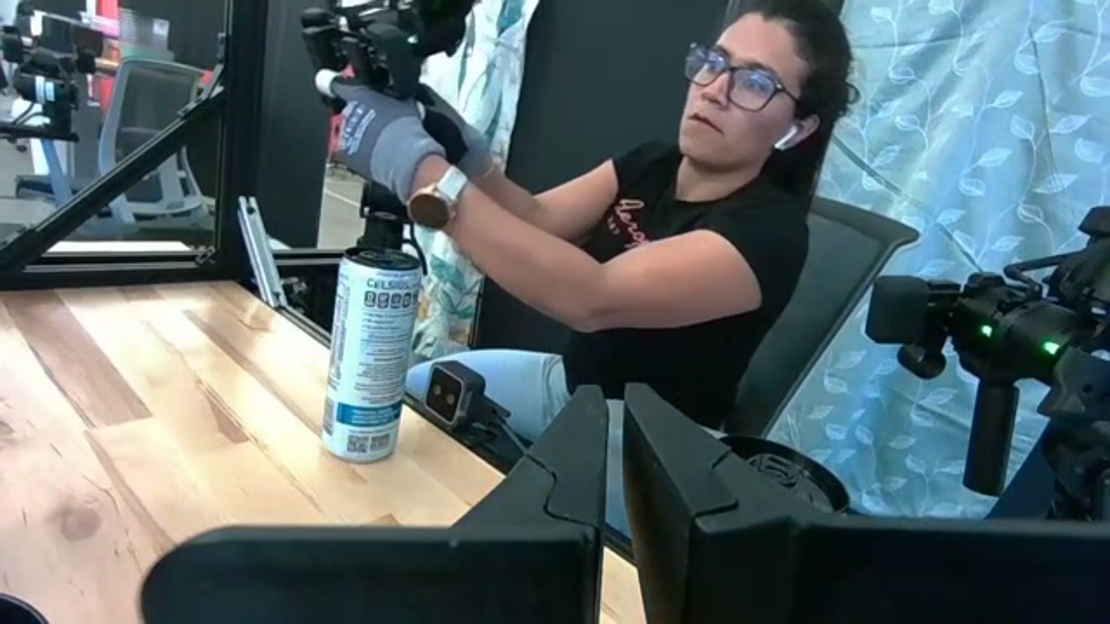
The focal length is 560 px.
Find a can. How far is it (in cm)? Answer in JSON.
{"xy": [378, 271], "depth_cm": 39.3}
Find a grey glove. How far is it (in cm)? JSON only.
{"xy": [387, 144], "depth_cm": 41.7}
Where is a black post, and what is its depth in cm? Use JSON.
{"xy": [245, 45], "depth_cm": 63.2}
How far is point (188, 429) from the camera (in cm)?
42.4
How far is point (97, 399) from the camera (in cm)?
43.1
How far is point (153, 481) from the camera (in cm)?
36.3
